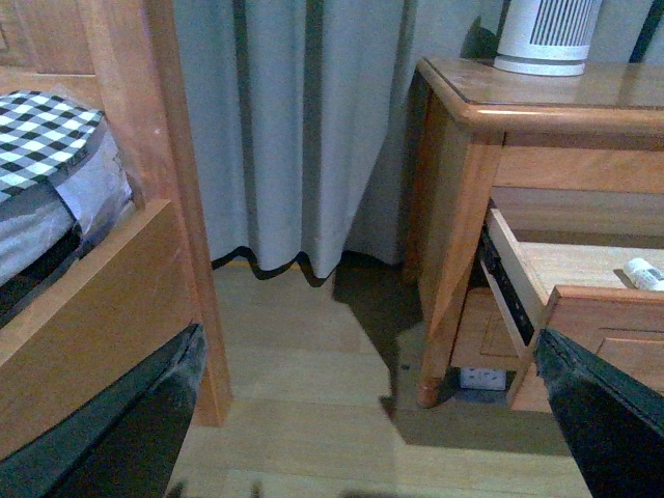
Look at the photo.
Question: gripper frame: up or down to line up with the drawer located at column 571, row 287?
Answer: Down.

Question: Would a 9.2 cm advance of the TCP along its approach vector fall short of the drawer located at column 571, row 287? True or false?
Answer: True.

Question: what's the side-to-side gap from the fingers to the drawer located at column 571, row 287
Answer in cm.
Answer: Right by 17.3 cm.

